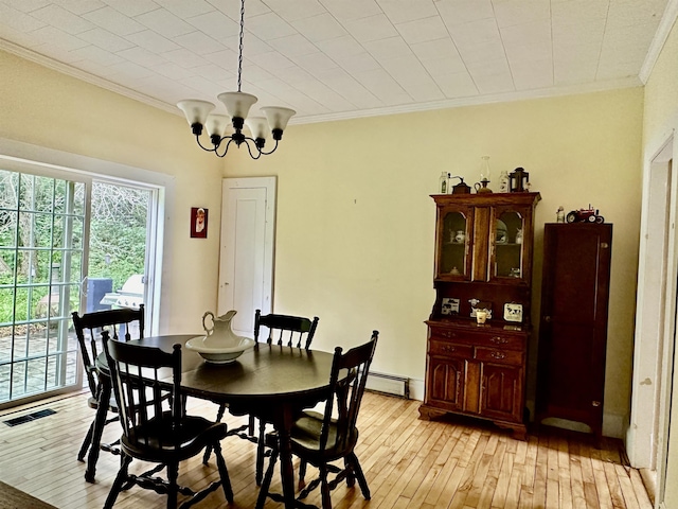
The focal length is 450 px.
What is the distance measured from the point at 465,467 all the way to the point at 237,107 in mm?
2718

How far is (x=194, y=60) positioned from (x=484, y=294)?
123 inches

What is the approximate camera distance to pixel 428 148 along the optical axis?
172 inches

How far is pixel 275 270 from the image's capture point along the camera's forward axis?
5.17m

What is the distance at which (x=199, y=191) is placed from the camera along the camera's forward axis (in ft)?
17.2

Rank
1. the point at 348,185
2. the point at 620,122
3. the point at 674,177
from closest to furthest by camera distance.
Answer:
1. the point at 674,177
2. the point at 620,122
3. the point at 348,185

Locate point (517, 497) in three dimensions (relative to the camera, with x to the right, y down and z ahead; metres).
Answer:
(1.06, 1.44, 2.66)

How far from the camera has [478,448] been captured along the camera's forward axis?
334 cm

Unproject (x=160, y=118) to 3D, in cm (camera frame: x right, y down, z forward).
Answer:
(-188, -143, 471)

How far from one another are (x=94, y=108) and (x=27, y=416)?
8.74ft

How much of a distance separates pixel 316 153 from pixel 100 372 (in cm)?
322

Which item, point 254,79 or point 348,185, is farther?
point 348,185

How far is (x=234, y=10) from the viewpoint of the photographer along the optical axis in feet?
9.02

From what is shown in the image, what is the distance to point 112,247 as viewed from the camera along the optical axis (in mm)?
4469

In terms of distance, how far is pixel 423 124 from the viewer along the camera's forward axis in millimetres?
4410

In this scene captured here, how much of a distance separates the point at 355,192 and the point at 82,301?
111 inches

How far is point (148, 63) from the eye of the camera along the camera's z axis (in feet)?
11.9

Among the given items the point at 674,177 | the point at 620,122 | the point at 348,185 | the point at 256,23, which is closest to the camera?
the point at 674,177

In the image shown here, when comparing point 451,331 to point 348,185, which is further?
point 348,185

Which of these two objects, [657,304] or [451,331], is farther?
[451,331]

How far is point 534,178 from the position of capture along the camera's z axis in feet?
12.9

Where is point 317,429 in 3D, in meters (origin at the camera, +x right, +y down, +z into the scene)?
(-0.12, 0.97, 2.48)

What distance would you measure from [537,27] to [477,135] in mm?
1388
